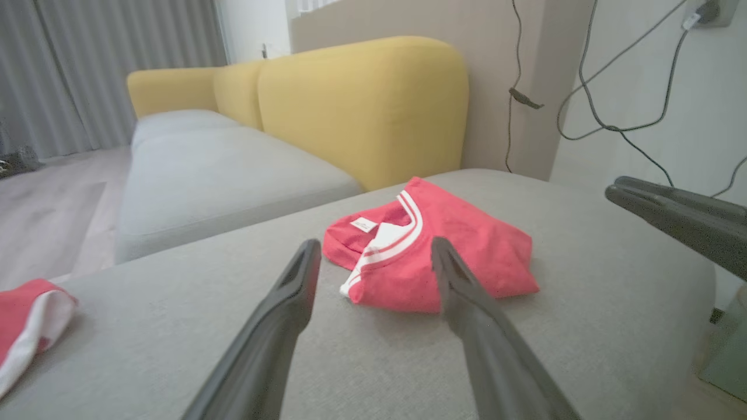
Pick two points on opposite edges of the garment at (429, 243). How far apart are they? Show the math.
Actual size ≈ 21.7 cm
Opposite edges: (334, 263), (514, 227)
Size in pixels = √((514 - 334)² + (263 - 227)²) = 184 px
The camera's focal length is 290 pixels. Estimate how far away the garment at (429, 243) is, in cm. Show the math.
Distance from the camera = focal length · actual size / size in pixels = 290 · 21.7 / 184 = 34.2 cm
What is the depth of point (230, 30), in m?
2.641
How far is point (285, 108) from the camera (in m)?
1.213
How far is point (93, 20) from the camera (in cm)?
241.3
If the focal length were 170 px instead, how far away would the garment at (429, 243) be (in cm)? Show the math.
Distance from the camera = focal length · actual size / size in pixels = 170 · 21.7 / 184 = 20.0 cm
